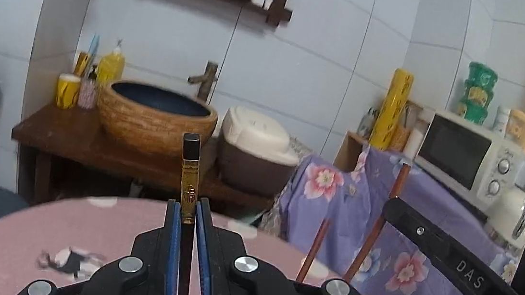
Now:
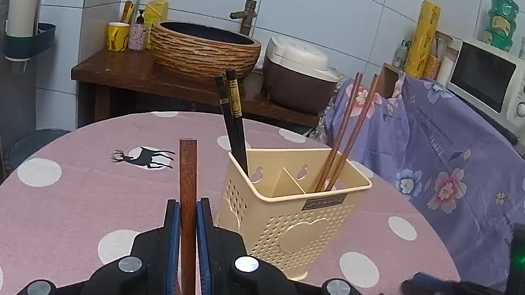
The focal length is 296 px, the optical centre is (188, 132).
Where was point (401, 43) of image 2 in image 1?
[368, 112]
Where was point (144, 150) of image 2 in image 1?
[73, 254]
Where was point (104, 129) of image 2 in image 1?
[32, 222]
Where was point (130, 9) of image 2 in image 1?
[84, 62]
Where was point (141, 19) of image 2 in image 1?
[93, 76]
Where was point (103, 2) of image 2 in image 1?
[55, 53]
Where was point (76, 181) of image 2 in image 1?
out of view
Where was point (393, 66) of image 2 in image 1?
[357, 135]
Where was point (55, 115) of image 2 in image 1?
out of view
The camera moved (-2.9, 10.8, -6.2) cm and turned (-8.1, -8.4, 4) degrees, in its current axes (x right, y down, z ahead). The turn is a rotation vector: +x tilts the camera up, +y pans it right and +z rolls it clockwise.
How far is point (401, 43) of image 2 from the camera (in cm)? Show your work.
Same point in image 1: (368, 112)
Lens distortion: too large to triangulate
Depth ≈ 113.4 cm
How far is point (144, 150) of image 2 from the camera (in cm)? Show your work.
Same point in image 1: (73, 254)
Lens distortion: too large to triangulate
Depth ≈ 52.1 cm
